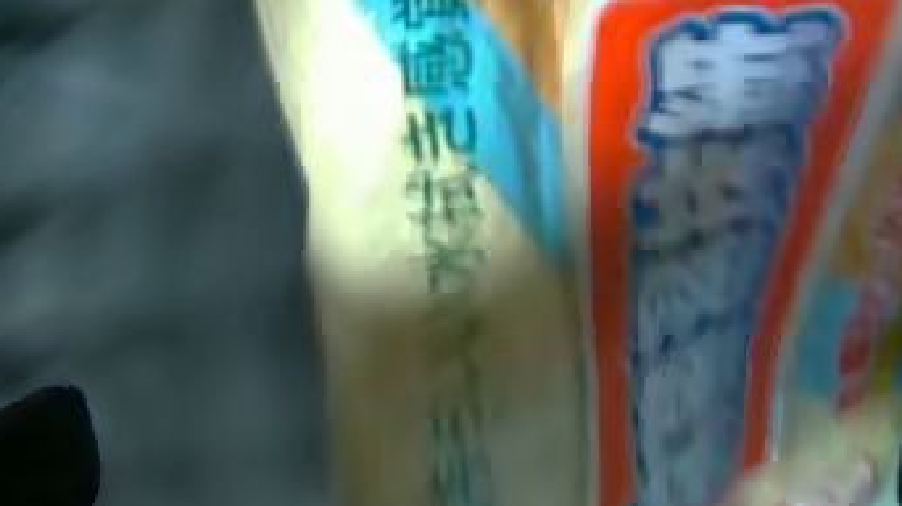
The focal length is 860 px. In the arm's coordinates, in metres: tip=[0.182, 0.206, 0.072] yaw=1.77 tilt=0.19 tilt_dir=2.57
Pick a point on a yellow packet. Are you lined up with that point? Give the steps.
Yellow packet: pixel (491, 188)
Spot straight below the gripper: (483, 419)
Gap right in the image ≈ 0.001 m
Gap up in the image ≈ 0.028 m
Image right, in the arm's axes = (cos(yaw), sin(yaw)) = (cos(1.77), sin(1.77)) = (-0.198, 0.980)
Image up, in the arm's axes = (-sin(yaw), cos(yaw)) = (-0.980, -0.198)
Move = gap right × image right + gap up × image up = 0.001 × (-0.198, 0.980) + 0.028 × (-0.980, -0.198) = (-0.028, -0.005) m
New position = tip + move = (0.182, 0.206) + (-0.028, -0.005) = (0.154, 0.201) m
Length of the move = √((-0.028)² + (-0.005)²) = 0.028 m
Lined up (within 0.02 m)? 0.028 ≥ 0.02, so no
